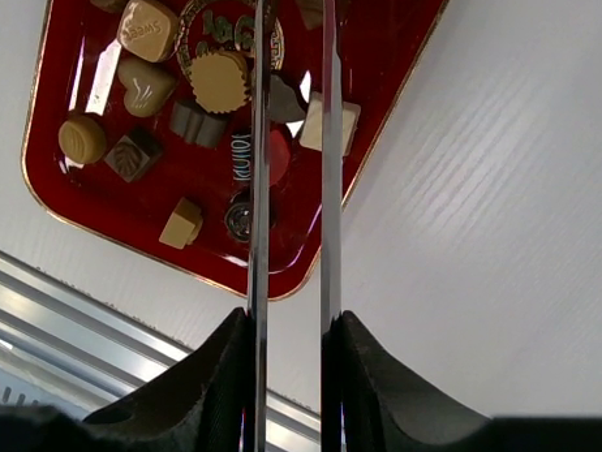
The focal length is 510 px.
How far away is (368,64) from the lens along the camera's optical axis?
0.252 meters

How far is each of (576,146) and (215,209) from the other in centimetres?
19.3

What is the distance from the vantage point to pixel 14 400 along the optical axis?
36.9 centimetres

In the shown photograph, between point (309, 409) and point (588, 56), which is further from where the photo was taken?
point (309, 409)

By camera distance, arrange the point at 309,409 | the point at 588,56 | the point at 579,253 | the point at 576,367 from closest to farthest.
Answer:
the point at 588,56, the point at 579,253, the point at 576,367, the point at 309,409

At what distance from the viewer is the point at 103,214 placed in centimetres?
29.1

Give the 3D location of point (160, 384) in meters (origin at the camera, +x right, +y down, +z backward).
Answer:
(-0.024, 0.027, -0.086)

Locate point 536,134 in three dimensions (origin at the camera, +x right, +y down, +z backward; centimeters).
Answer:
(11.9, -4.6, -25.9)

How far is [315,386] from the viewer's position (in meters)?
0.336

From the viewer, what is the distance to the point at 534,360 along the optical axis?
31.0 centimetres

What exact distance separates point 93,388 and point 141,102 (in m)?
0.212

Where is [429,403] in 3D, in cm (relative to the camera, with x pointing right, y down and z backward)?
(2.0, 2.8, -7.8)

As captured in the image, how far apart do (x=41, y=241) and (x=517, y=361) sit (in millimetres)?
306

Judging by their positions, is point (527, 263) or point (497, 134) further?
point (527, 263)

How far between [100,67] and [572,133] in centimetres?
24.2

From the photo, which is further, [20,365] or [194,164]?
[20,365]

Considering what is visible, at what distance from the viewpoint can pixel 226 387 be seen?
91mm

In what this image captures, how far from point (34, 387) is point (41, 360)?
0.028 metres

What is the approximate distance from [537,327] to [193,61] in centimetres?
24.3

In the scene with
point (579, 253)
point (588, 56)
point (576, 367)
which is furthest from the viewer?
point (576, 367)

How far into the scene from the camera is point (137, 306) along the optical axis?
1.070 feet

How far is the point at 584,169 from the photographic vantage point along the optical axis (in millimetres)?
263

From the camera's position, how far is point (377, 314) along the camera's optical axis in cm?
30.9
